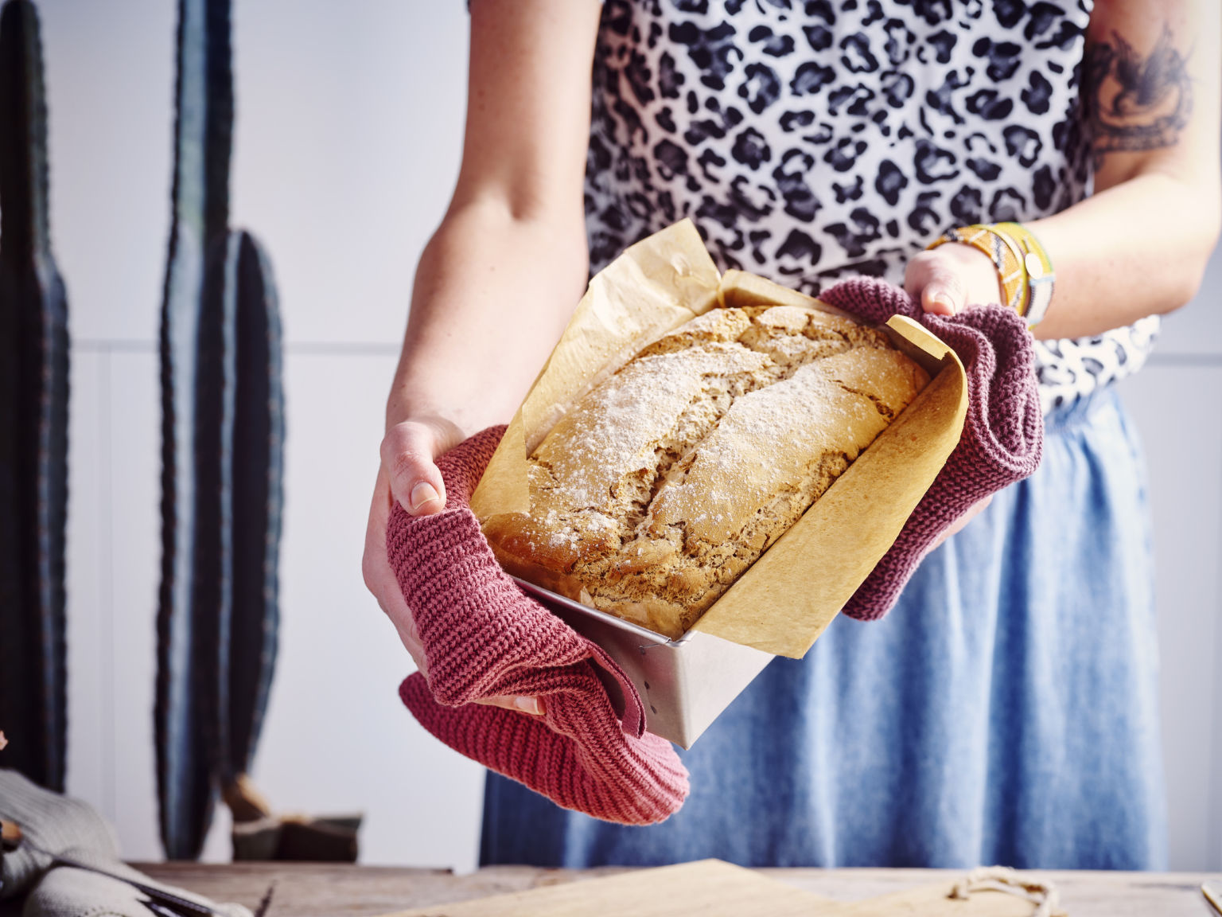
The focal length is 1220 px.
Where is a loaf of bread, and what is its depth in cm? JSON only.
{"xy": [700, 460], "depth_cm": 61.6}
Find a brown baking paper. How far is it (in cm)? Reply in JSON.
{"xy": [830, 521], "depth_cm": 59.8}
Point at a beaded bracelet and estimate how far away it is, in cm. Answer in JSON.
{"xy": [1012, 264], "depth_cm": 72.0}
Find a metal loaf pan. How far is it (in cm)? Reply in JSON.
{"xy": [666, 668], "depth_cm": 54.2}
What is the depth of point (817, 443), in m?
0.622
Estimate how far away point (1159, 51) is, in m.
0.875
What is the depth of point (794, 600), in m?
0.573
